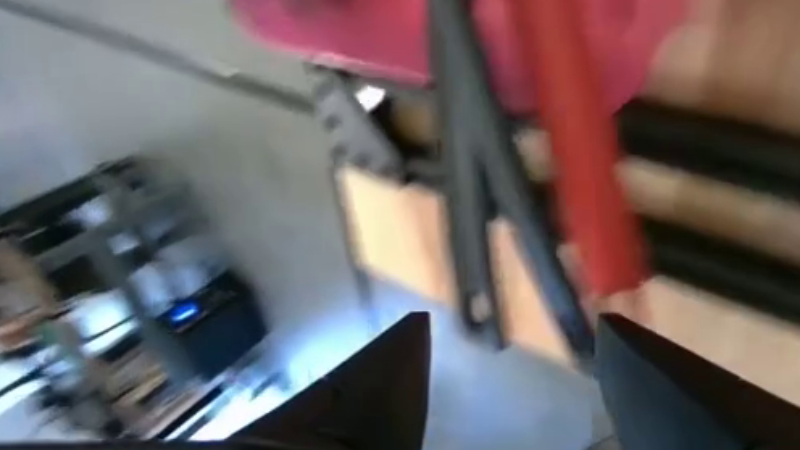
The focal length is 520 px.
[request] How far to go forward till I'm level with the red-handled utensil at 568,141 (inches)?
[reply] Around 2.1 in
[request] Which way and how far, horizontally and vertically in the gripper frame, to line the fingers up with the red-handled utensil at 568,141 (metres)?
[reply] Right 0.018 m / up 0.032 m
